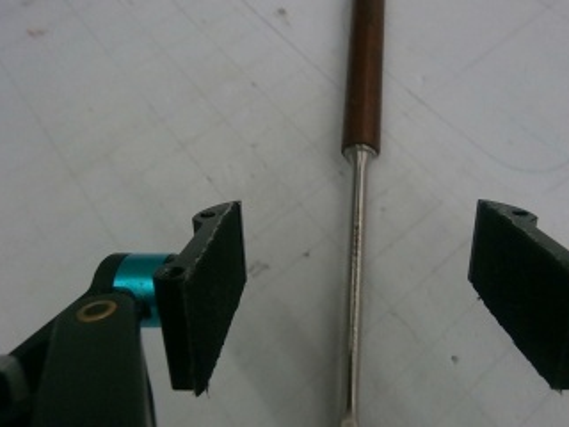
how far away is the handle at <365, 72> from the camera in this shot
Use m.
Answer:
About 0.177 m from the camera.
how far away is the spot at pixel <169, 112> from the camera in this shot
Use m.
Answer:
About 0.195 m from the camera.
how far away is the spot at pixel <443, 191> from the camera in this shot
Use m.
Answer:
About 0.164 m from the camera.
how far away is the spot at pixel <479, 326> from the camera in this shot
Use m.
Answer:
About 0.142 m from the camera.
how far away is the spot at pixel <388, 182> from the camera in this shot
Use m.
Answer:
About 0.169 m from the camera.
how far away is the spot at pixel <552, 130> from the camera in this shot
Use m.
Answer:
About 0.171 m from the camera.
